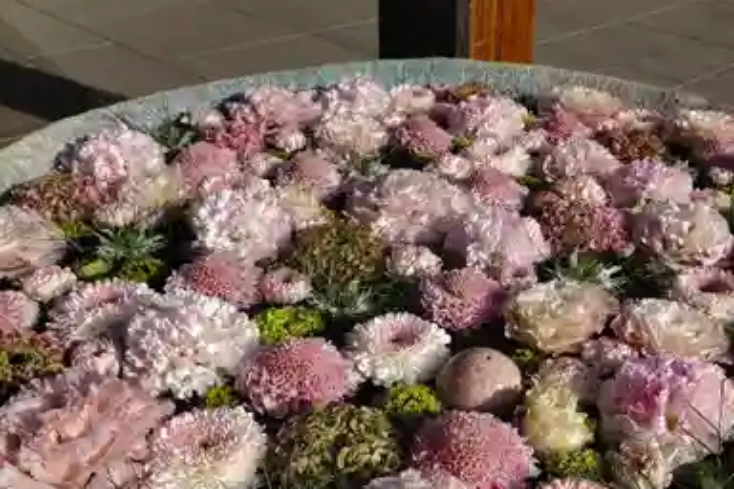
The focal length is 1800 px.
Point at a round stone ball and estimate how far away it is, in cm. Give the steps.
Location: (480, 381)
Edge pixels: (438, 381), (520, 382)
Size in the image = sqrt((520 - 438)**2 + (382 - 381)**2) = 82 px
Real size ~ 3.8 cm
Depth = focal length * real size / size in the image = 1800 * 3.8 / 82 = 83.4 cm
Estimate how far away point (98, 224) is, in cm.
98.1
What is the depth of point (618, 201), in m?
1.026
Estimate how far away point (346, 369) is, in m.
0.845
